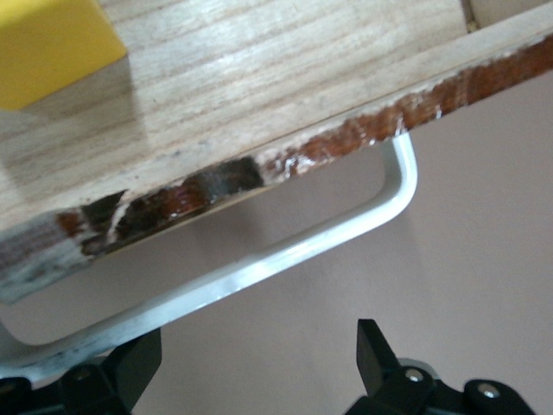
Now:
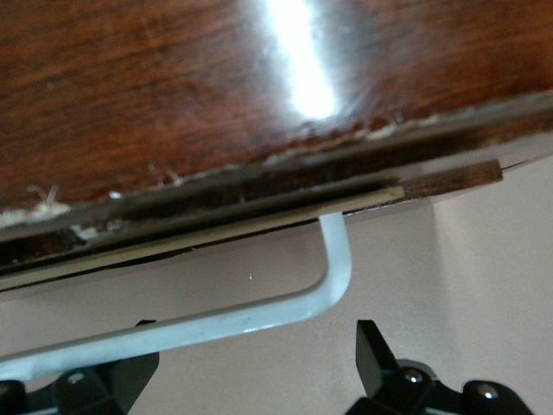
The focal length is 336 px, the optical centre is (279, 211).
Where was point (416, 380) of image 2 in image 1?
on the gripper
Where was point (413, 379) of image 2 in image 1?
on the gripper
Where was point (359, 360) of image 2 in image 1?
on the gripper
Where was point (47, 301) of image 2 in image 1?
out of view
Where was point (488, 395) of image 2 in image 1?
on the gripper
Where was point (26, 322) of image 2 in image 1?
out of view
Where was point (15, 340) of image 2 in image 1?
out of view
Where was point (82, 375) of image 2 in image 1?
on the gripper
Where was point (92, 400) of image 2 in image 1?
on the gripper
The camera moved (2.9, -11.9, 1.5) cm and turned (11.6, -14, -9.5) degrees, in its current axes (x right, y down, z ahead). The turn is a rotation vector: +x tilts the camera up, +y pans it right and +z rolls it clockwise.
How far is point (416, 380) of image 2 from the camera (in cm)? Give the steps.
Match in image 1: it moves with the camera, so can't triangulate
Depth by eye ≈ 10.3 cm
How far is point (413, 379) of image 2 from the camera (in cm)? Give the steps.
Match in image 1: it moves with the camera, so can't triangulate
Depth by eye ≈ 10.3 cm
